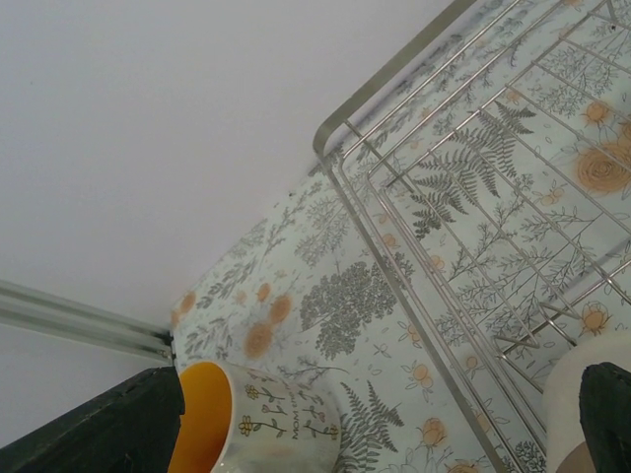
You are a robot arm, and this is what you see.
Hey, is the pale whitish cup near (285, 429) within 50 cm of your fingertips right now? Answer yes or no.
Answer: Yes.
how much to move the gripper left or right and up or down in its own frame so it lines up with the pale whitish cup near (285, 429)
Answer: 6.2 cm left and 17.4 cm down.
